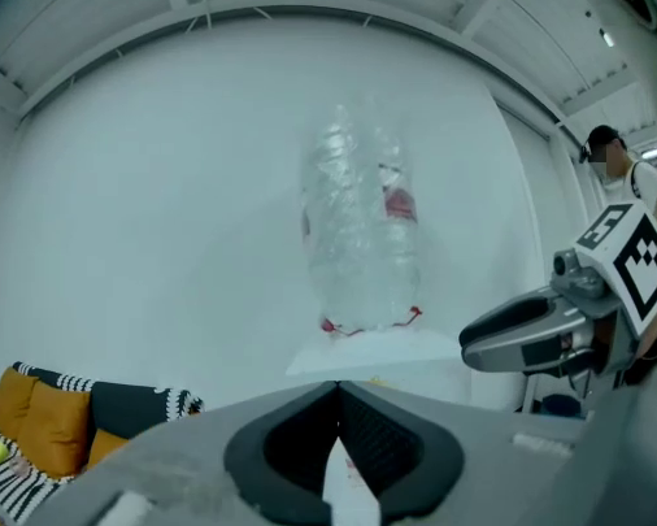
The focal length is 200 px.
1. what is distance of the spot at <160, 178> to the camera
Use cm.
I'd say 56 cm.
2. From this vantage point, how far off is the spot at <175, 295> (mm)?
About 529 mm.
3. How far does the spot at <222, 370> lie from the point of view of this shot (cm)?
Looks like 52 cm.
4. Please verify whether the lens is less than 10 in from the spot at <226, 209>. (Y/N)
N
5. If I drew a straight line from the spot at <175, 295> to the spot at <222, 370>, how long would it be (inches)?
~11 in
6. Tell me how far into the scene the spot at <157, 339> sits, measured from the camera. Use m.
The camera is 0.50 m from the spot at <157, 339>.
